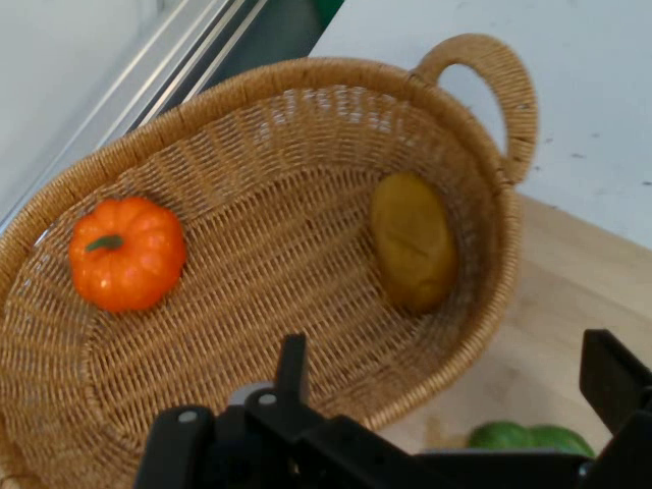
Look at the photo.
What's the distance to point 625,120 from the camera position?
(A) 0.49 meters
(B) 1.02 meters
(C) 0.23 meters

A

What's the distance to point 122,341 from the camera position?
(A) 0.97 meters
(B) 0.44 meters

B

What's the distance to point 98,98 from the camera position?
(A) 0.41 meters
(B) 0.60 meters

B

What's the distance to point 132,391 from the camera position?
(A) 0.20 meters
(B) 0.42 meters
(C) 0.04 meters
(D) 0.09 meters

B

